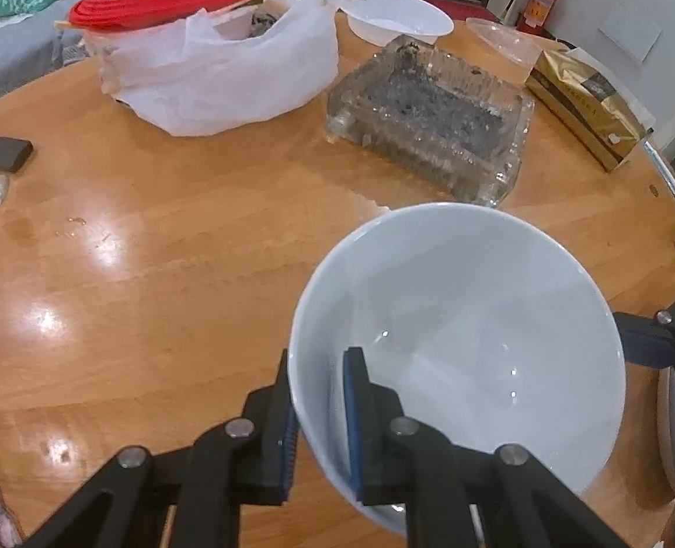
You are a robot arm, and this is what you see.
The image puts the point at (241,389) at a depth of 18.6 centimetres.
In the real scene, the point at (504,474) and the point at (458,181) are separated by 22.0 centimetres, point to point.
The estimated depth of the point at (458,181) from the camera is 24.5 centimetres.
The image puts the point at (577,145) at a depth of 33.2 centimetres.
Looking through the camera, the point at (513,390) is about 14.0 centimetres away.
